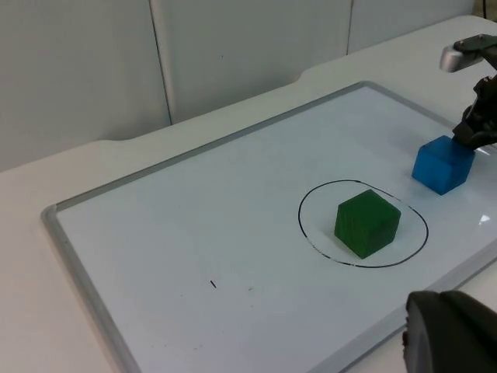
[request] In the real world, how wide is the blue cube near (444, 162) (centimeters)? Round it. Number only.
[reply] 7
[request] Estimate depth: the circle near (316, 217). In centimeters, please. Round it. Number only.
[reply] 58
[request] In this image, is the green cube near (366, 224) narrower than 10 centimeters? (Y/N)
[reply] Y
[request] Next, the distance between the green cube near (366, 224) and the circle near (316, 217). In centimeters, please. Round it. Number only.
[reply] 9
